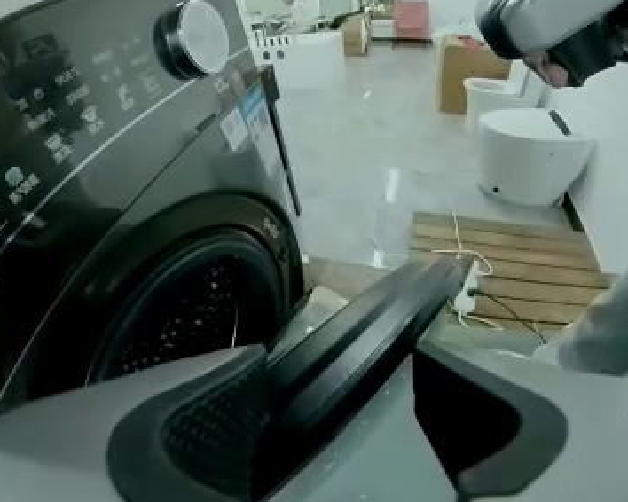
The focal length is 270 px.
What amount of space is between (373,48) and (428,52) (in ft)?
3.169

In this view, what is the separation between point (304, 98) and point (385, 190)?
5.876 feet

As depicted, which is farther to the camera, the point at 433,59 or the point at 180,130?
the point at 433,59

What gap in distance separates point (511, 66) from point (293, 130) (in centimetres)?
192.3

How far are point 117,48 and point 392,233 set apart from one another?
1331 mm

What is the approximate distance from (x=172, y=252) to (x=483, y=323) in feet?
3.117

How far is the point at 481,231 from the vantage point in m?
1.151

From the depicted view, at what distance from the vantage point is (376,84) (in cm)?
265.8

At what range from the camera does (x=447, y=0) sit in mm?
2914

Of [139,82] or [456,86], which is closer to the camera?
[139,82]

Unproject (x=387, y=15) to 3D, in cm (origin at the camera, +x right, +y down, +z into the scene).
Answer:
(126.9, -417.3, 358.2)

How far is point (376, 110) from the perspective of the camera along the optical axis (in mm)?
2235

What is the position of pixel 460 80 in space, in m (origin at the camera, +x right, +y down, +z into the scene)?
(1.240, -1.430, 1.806)

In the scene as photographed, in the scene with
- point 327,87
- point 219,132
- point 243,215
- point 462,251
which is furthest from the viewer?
point 327,87

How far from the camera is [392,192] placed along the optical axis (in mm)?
1532

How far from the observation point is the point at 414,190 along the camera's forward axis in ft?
4.969

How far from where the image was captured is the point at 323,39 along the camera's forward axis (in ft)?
7.997

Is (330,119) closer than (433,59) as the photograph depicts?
Yes

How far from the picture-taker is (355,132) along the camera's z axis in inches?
80.33

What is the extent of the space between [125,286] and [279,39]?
331.3 cm

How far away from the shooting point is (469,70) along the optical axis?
1.703 meters

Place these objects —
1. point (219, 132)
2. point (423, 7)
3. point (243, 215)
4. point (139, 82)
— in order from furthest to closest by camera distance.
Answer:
point (423, 7) → point (243, 215) → point (219, 132) → point (139, 82)

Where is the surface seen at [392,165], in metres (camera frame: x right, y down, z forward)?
(0.531, -0.570, 1.691)
